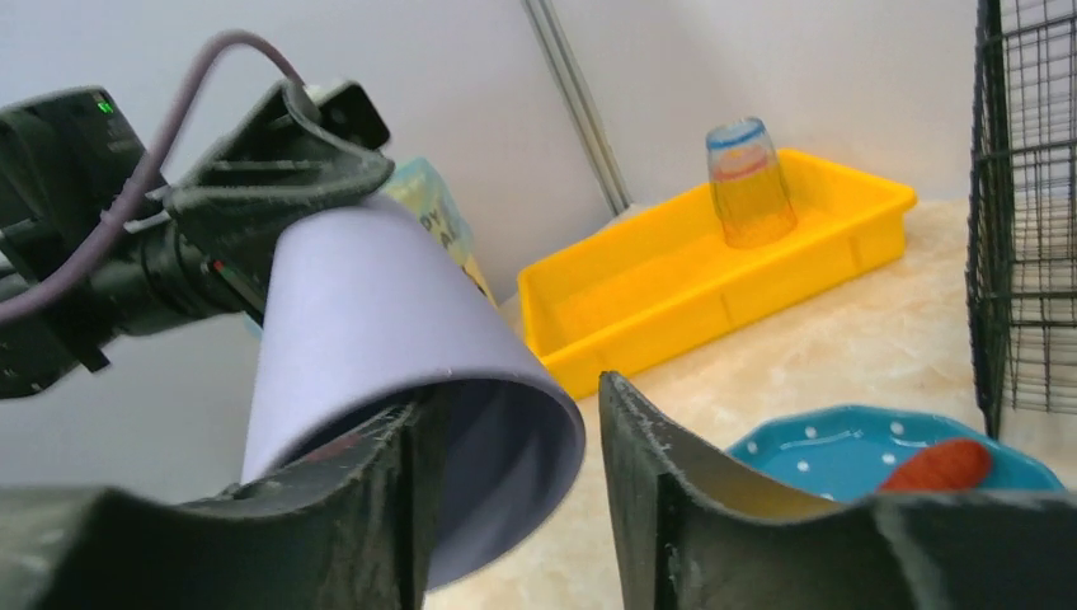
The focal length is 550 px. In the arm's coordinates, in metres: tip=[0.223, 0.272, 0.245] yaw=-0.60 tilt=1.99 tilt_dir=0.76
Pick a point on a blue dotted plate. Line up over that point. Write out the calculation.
Blue dotted plate: pixel (832, 450)
Where the gripper would land: (535, 405)
Offset right in the picture ≈ 0.118 m
Offset up in the picture ≈ 0.157 m (as if seen from straight overhead; perspective puts the point's pixel below the landing spot)
Picture right, in the arm's axes = (cos(yaw), sin(yaw)) = (cos(-0.60), sin(-0.60)) = (0.825, -0.565)
Picture up, in the arm's axes = (-sin(yaw), cos(yaw)) = (0.565, 0.825)
Move = offset right * picture right + offset up * picture up = 0.118 * (0.825, -0.565) + 0.157 * (0.565, 0.825) = (0.186, 0.063) m
Target = tip + move = (0.223, 0.272) + (0.186, 0.063) = (0.409, 0.335) m
Length of the move = sqrt(0.186^2 + 0.063^2) = 0.196 m
Lined up before the move (within 0.02 m)? 0.196 >= 0.02, so no
